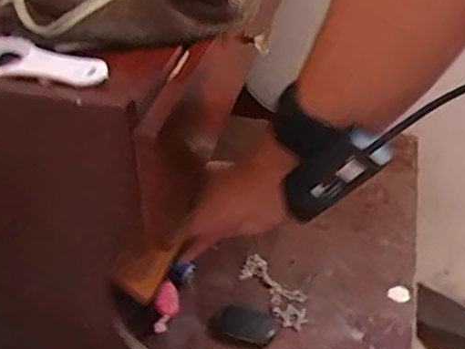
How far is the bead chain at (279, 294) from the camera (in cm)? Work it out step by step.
Endpoints: (242, 266), (307, 322)
Actual size ≈ 8.7 cm
Size in the image = sqrt((307 - 242)^2 + (322 - 266)^2) = 86 px
Focal length ≈ 560 px
Depth = focal length * actual size / size in the image = 560 * 8.7 / 86 = 56.7 cm
